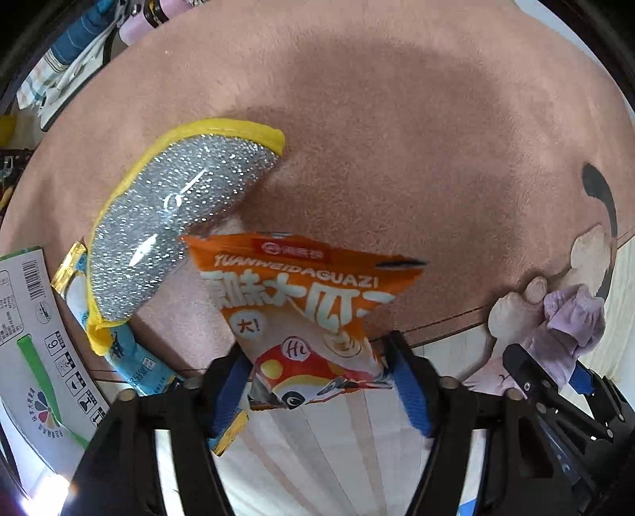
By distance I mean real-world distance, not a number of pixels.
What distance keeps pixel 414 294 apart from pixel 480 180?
66 millimetres

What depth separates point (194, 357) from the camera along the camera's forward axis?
0.133 metres

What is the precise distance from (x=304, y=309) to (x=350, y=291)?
0.016 meters

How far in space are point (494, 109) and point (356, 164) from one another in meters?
0.085

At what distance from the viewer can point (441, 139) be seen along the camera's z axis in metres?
0.087

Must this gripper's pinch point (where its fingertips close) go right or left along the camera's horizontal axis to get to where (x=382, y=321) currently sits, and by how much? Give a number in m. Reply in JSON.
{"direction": "right", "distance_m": 0.032}

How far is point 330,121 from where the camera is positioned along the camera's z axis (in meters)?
0.087

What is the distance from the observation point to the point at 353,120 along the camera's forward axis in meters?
0.087

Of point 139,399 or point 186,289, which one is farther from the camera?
point 186,289

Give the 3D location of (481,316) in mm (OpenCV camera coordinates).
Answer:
(94, 27, 116)

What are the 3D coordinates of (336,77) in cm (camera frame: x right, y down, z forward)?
(0.8, -8.2, 8.1)

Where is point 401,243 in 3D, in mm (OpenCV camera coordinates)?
(37, -11, 103)

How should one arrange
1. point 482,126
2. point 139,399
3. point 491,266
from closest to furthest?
1. point 139,399
2. point 482,126
3. point 491,266

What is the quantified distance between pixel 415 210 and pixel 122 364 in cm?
19.6

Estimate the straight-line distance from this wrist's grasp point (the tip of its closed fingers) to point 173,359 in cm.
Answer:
10.0

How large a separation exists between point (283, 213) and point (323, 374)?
0.219 ft

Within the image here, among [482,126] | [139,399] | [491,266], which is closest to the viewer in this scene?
[139,399]

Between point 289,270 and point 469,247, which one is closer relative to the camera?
point 289,270

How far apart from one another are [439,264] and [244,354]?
96 mm

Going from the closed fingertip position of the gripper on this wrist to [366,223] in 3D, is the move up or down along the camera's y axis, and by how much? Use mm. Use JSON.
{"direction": "up", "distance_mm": 54}

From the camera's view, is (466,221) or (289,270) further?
(466,221)

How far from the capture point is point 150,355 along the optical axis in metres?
0.133

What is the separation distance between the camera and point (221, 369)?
8.2cm

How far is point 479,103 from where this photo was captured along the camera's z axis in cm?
7.9

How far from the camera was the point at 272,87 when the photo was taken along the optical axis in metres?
0.082

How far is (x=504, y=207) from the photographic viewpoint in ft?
0.311

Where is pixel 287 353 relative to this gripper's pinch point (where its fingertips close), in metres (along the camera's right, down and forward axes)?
(-0.011, -0.005, -0.048)
